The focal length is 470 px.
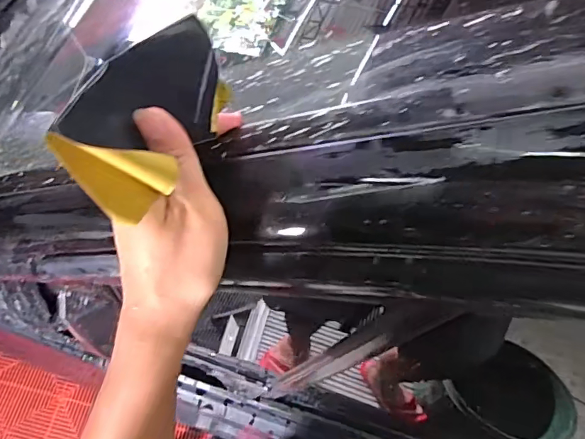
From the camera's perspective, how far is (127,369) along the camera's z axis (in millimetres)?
276

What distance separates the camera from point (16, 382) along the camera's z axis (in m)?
1.790

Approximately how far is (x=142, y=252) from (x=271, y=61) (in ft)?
0.536

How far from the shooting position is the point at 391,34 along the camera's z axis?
0.932 feet

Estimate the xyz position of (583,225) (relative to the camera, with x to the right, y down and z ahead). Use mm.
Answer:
(120, 0, 213)

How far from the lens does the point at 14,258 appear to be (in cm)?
44.2

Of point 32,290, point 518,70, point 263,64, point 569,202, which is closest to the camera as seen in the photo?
point 569,202

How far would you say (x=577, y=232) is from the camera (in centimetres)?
21.5

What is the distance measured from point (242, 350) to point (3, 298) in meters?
0.856

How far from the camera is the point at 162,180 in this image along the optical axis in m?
0.226

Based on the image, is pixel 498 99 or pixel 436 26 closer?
pixel 498 99

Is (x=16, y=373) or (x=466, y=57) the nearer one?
(x=466, y=57)

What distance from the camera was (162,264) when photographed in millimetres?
252

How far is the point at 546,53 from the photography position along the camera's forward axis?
0.767ft

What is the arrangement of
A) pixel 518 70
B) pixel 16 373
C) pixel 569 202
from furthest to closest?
pixel 16 373, pixel 518 70, pixel 569 202

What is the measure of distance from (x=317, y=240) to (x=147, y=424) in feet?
0.466

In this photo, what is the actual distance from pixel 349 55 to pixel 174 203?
0.146 m

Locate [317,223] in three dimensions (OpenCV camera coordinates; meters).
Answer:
(0.012, 0.000, 0.263)

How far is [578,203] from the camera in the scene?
21.0cm

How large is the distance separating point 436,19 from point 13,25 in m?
0.854

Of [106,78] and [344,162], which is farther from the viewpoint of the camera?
[344,162]

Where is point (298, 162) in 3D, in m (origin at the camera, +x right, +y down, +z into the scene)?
(0.002, -0.034, 0.265)

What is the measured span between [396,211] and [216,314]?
5.367 ft
